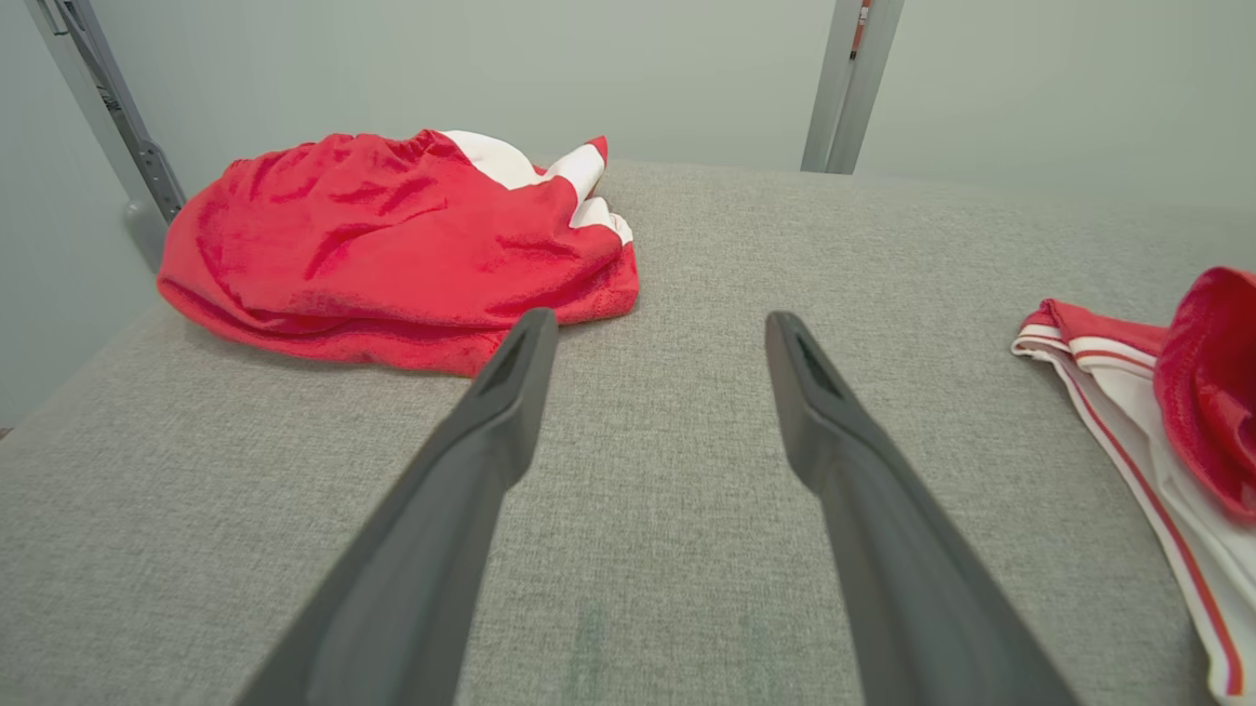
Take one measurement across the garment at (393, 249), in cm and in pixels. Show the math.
Real size ≈ 23.2 cm
Edges: (168, 237), (635, 262)
Size in the image = √((635 - 168)² + (262 - 237)²) = 468 px
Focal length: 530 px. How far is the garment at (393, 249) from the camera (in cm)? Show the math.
Distance = focal length × real size / size in the image = 530 × 23.2 / 468 = 26.3 cm
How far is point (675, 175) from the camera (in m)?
0.41
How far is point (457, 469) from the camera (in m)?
0.07
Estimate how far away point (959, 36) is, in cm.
62.2
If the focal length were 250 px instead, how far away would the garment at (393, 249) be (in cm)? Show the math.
Distance = focal length × real size / size in the image = 250 × 23.2 / 468 = 12.4 cm
